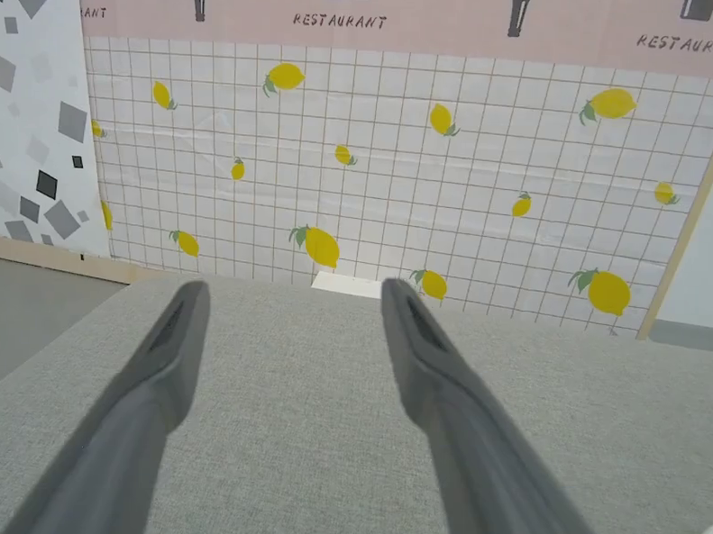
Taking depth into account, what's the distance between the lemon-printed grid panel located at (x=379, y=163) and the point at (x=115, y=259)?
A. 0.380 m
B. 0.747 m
B.
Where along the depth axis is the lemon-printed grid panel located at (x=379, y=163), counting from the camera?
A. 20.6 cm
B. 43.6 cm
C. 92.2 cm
C.
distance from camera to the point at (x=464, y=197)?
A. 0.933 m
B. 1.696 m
A.
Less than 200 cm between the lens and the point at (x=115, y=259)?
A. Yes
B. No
A.
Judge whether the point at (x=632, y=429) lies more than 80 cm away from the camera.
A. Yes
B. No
B.
